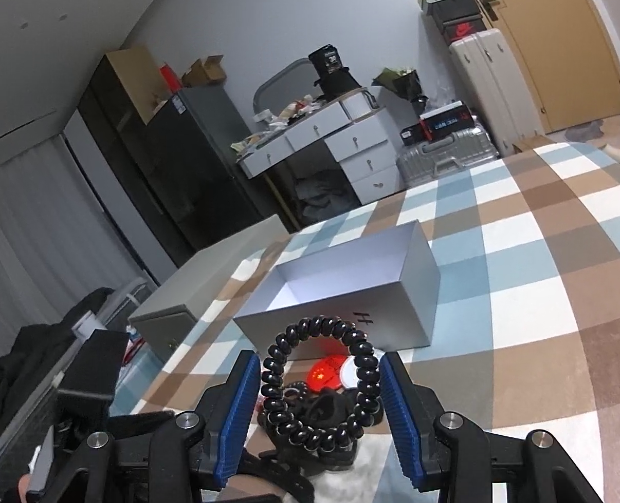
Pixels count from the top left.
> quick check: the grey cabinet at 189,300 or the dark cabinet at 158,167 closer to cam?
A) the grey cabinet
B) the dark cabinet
A)
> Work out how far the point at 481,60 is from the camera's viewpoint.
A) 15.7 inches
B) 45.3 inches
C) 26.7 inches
B)
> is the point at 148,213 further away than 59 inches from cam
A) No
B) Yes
B)
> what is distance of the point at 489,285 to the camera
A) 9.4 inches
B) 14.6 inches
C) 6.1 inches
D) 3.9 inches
A)
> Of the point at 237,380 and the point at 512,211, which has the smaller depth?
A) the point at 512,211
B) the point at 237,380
B)
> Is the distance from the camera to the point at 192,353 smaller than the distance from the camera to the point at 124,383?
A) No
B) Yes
B)
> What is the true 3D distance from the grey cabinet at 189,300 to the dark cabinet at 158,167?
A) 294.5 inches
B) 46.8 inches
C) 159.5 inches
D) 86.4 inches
D)
